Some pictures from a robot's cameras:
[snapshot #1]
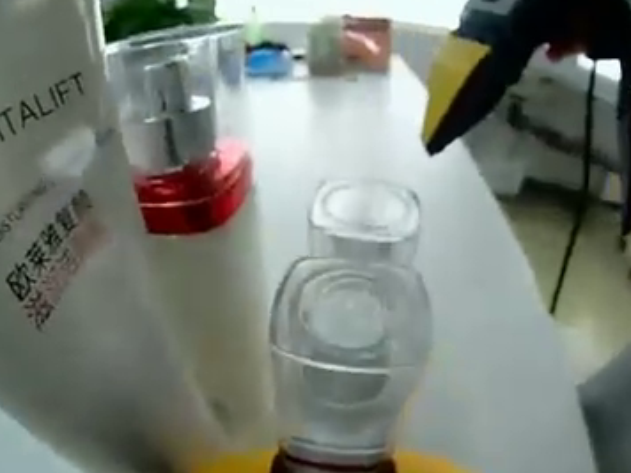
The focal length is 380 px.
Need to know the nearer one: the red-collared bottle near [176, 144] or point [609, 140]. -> the red-collared bottle near [176, 144]
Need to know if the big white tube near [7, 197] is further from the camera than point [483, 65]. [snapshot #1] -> nope
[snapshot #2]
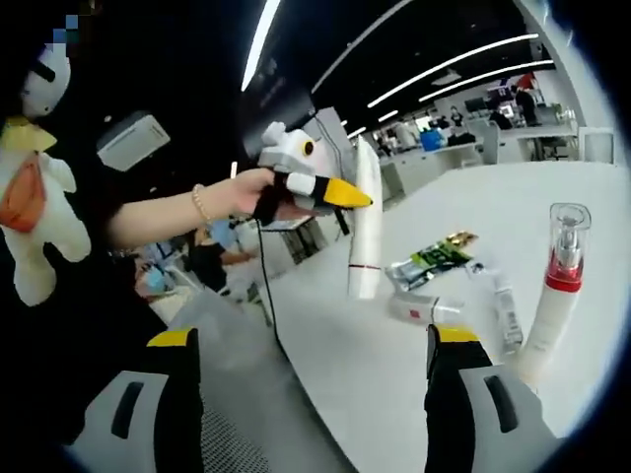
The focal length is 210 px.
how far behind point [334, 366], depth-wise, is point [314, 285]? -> about 26.0 cm
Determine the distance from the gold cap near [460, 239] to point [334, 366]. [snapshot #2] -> about 37.2 cm
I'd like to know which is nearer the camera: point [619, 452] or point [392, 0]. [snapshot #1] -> point [619, 452]
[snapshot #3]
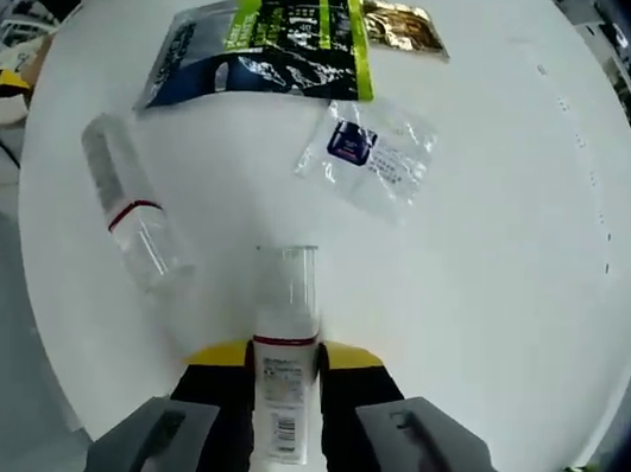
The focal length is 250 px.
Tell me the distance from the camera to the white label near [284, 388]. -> about 9.7 cm
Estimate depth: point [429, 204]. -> about 13.1 cm
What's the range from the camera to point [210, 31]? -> about 13.3 cm
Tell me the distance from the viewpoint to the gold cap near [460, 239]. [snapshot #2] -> about 38.1 cm
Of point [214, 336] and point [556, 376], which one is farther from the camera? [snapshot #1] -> point [556, 376]
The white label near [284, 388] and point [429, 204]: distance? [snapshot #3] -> about 12.0 cm
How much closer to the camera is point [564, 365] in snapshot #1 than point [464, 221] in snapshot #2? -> 24.9 cm
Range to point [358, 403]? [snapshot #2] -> about 18.3 cm
